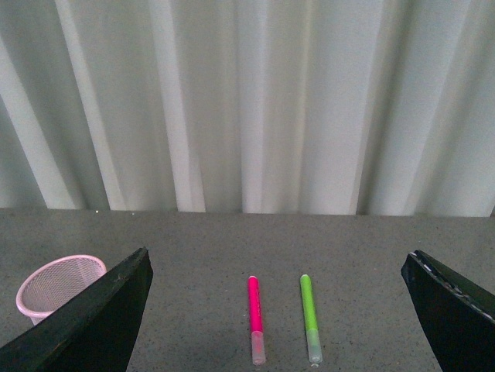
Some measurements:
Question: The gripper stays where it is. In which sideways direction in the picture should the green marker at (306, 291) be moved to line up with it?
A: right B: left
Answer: B: left

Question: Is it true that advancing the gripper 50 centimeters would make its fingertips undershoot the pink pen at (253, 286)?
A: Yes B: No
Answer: B: No

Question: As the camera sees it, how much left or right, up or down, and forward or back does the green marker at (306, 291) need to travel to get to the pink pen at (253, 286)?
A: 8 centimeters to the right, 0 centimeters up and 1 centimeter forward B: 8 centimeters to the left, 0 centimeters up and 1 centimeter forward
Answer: B: 8 centimeters to the left, 0 centimeters up and 1 centimeter forward

